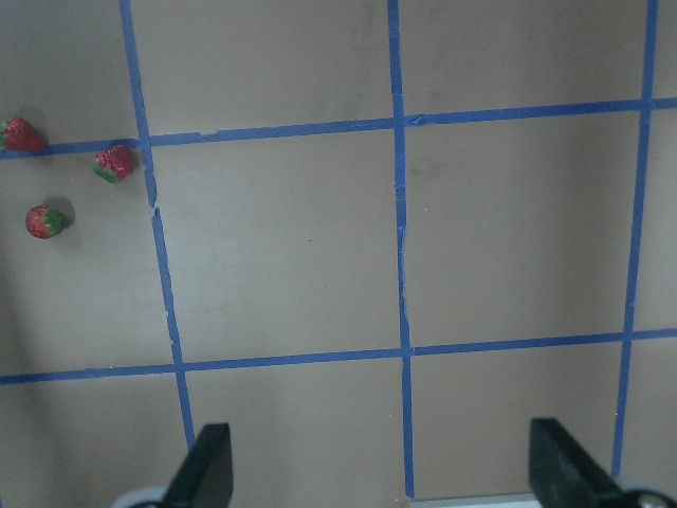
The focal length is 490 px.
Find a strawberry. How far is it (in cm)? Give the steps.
Location: (19, 137)
Edge pixels: (23, 120), (23, 150)
Span in pixels = 150 - 120 = 30 px
Physical span ≈ 2.8 cm
Distance from the camera = focal length × physical span / span in pixels = 490 × 2.8 / 30 = 45.7 cm
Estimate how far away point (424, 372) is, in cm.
52.9
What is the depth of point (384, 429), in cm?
54.5
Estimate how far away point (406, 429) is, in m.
0.546
